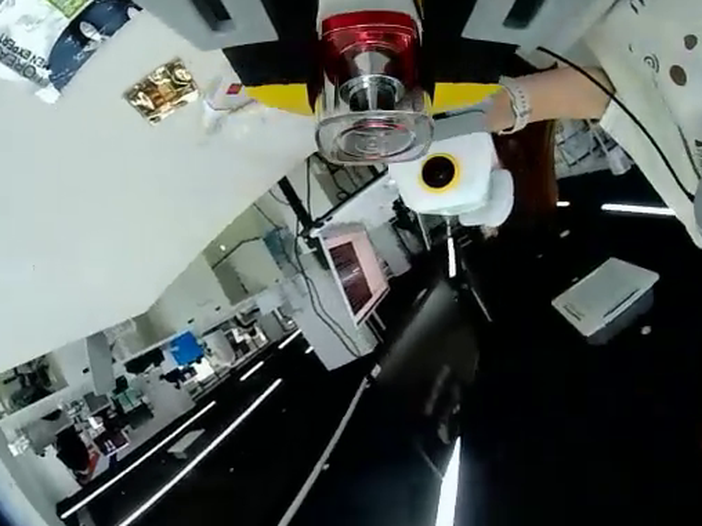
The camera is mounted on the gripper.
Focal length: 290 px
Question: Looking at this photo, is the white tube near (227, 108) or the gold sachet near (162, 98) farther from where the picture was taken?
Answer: the white tube

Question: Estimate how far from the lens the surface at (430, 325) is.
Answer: 31.1 inches

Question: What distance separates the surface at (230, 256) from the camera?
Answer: 145.1 inches

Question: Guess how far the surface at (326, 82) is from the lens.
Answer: 3.3 inches

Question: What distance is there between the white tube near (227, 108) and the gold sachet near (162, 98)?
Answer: 2.9 inches

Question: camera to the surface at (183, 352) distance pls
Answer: 91.8 inches

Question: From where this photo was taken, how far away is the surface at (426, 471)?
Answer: 81.9 inches

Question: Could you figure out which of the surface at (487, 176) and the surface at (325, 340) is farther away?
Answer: the surface at (325, 340)

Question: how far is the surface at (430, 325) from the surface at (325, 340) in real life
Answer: 167.9 inches

